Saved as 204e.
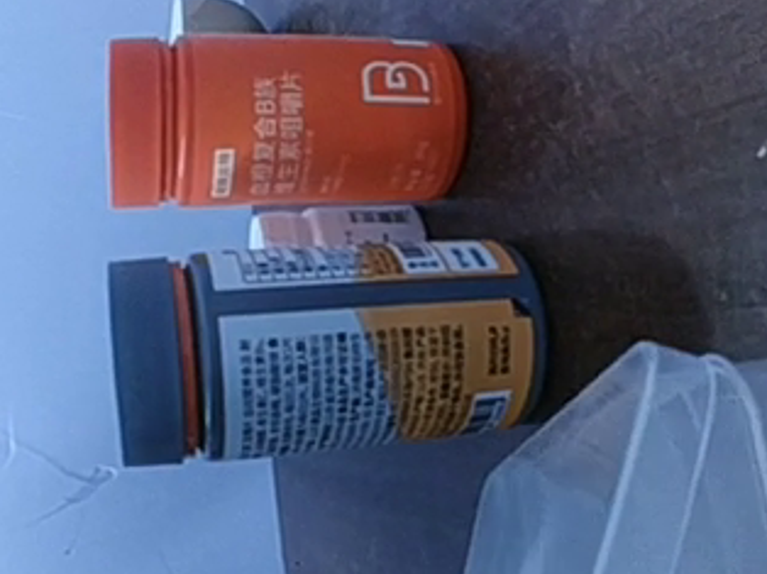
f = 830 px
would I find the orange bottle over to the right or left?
Left.
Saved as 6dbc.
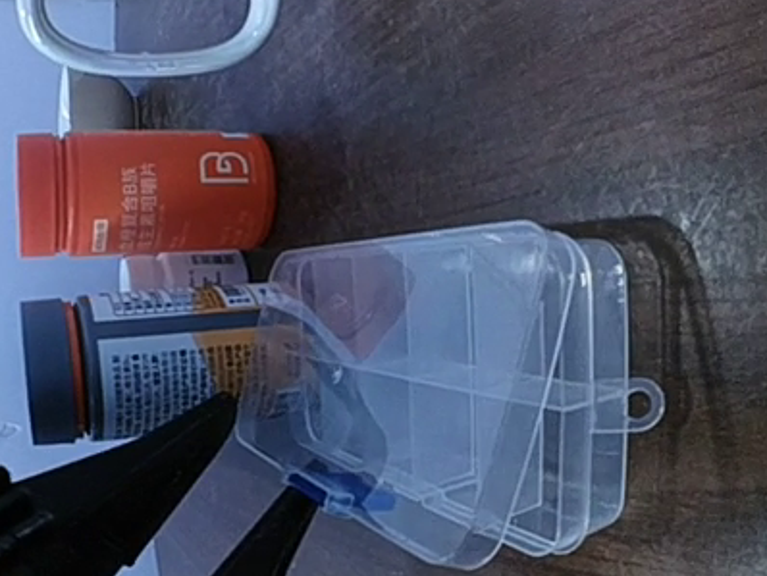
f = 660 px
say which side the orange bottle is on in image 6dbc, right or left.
Left.
